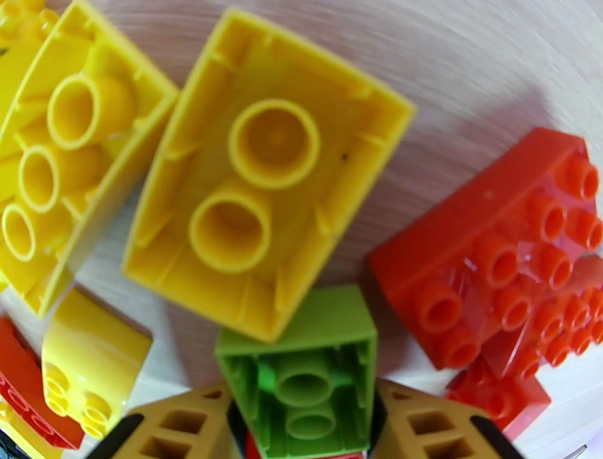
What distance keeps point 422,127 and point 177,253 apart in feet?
0.19

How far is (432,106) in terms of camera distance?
6.3 cm

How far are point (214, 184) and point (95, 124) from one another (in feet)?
0.10

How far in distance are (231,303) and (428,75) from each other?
64 millimetres

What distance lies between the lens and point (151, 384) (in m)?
0.09

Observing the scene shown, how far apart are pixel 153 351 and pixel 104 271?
30 millimetres

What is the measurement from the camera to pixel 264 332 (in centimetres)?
5.6

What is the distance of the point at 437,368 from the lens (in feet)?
0.22

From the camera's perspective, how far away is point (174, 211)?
0.06 meters

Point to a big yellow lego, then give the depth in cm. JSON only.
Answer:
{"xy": [271, 173], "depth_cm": 5.0}

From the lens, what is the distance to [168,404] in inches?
2.66

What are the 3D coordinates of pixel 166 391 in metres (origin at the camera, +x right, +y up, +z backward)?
(-0.048, -0.054, -0.093)

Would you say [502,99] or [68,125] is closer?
[68,125]

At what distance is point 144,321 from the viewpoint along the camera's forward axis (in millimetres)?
81

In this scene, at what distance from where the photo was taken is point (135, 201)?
6.8 centimetres

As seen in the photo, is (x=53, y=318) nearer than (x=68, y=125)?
No

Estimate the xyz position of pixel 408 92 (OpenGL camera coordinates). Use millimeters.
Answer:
(23, 32, -62)
